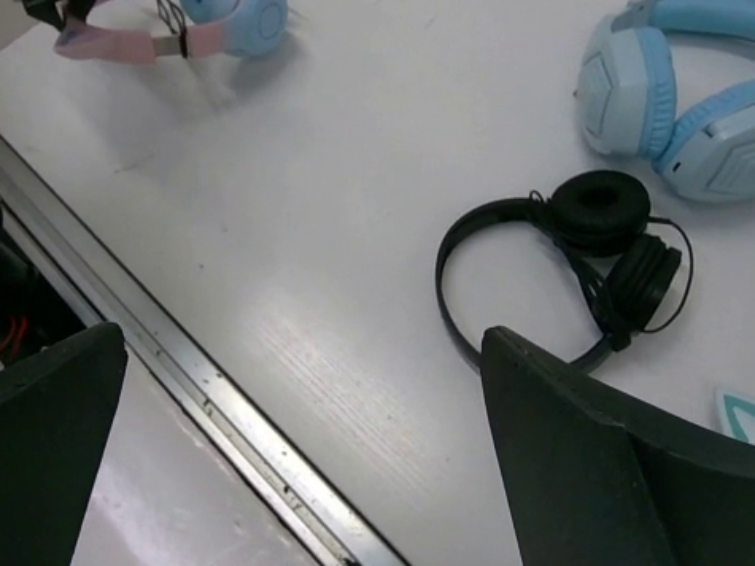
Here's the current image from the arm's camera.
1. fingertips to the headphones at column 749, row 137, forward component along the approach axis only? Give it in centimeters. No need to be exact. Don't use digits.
Twenty-five centimetres.
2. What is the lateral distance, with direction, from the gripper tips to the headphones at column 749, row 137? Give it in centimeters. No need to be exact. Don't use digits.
Right twenty-nine centimetres.
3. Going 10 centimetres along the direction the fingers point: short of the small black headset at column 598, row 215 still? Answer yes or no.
Yes.
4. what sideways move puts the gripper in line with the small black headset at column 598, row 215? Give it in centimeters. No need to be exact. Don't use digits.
Right twenty centimetres.
